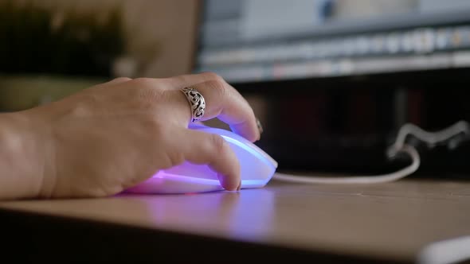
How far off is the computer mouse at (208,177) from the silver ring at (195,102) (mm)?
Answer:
52mm
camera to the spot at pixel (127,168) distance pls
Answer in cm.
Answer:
45.4cm
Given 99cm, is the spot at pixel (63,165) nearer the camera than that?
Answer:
yes
